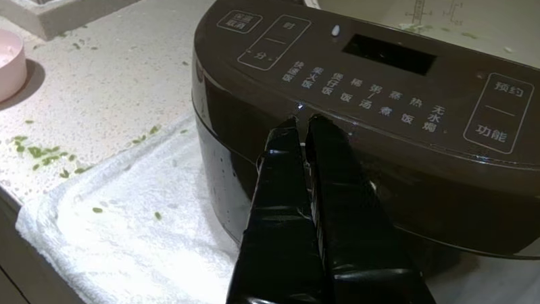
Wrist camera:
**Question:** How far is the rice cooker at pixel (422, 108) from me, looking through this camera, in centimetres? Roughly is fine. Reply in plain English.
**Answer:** The range from the camera to the rice cooker at pixel (422, 108) is 18 centimetres.

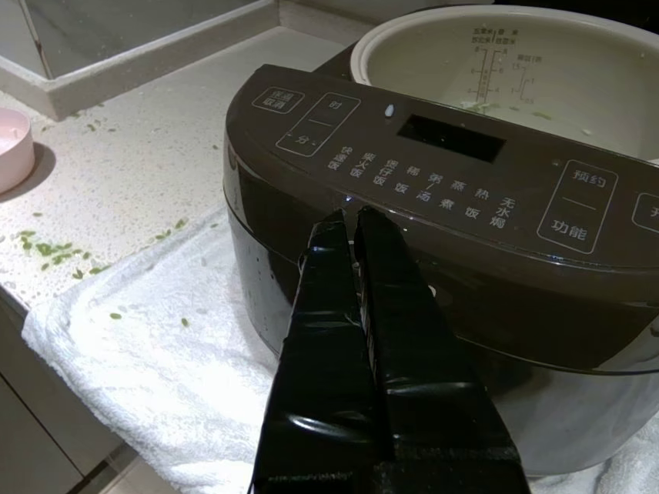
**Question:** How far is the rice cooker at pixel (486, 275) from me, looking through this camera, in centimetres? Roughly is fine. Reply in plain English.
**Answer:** The range from the camera to the rice cooker at pixel (486, 275) is 17 centimetres.

